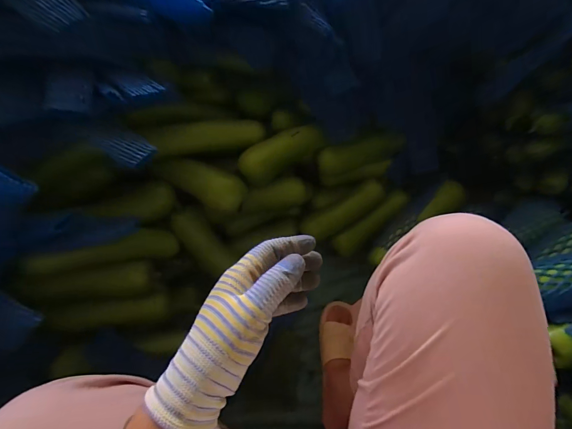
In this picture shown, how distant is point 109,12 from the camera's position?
0.409 m

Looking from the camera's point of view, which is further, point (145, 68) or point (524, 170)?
point (524, 170)

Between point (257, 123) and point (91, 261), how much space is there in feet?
1.208

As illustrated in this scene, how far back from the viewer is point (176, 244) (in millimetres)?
565

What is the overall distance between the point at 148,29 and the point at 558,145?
70.8 centimetres

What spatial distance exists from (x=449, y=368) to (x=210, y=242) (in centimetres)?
45.8

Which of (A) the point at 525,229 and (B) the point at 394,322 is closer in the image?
(B) the point at 394,322

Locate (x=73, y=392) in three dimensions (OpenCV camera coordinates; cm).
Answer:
(-21.1, 17.7, 30.3)

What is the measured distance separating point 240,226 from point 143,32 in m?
0.377

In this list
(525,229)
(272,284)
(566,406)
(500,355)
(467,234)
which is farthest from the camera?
(525,229)

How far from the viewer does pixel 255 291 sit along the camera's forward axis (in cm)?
22.4

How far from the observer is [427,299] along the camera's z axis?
0.309 m

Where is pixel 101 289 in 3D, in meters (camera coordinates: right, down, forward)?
(-0.272, 0.111, 0.449)

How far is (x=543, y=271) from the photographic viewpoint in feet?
1.422

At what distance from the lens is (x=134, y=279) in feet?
1.642

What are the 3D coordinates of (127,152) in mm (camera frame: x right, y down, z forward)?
(-214, -84, 411)

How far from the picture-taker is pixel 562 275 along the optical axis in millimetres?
424

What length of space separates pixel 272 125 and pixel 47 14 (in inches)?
14.02

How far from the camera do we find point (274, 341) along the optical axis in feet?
2.006

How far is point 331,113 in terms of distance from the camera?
56.6 centimetres

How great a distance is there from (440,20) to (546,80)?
22.0 centimetres

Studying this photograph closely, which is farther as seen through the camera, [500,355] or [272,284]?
[500,355]

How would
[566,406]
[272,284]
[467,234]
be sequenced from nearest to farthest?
[272,284]
[467,234]
[566,406]
